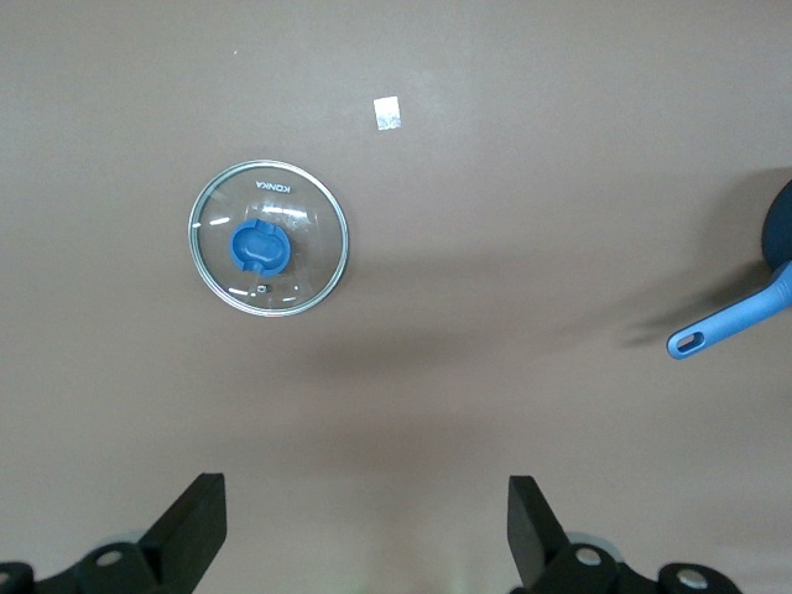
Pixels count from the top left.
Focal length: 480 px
To fit around the smooth blue knob located at (260, 248), the fingers should spread 2.4 inches.
The smooth blue knob located at (260, 248) is at a depth of 19.4 inches.
